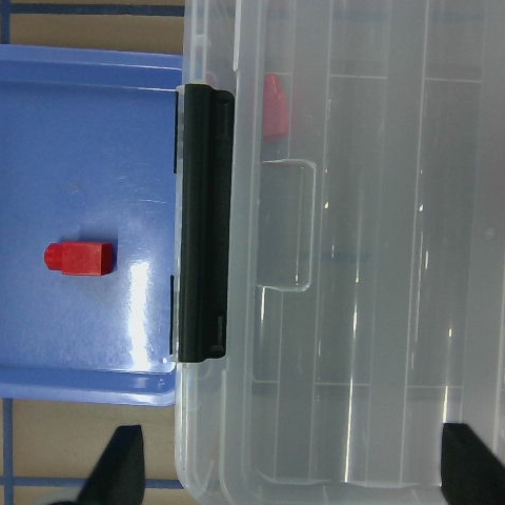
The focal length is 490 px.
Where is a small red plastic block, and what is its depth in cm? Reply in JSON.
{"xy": [76, 258], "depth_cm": 45.7}
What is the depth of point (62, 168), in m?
0.479
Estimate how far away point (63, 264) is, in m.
0.457
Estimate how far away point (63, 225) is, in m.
0.482
